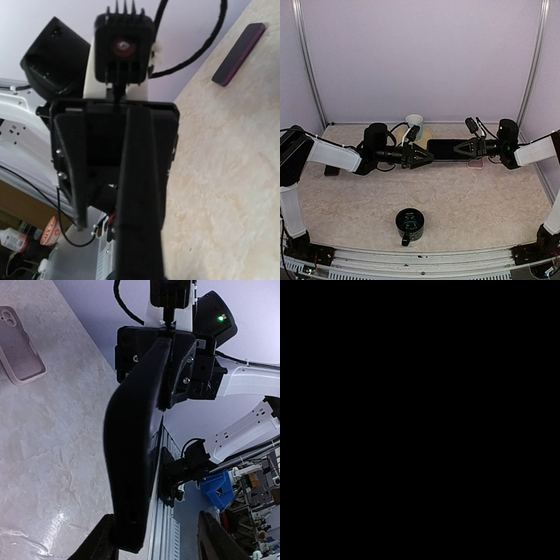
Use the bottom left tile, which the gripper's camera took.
Measured only along the gripper's pointing direction, how far away from the fingertips is the phone case near column 11, row 344? Roughly is fine. Answer: 22 cm
What's the horizontal offset of the phone case near column 11, row 344 from the tool tip in this view? Roughly is fine. Answer: Left: 22 cm
Give the up/down error between the gripper's forward axis and the phone case near column 11, row 344, measured in the wrist camera view. Roughly is fine. Answer: Up: 8 cm
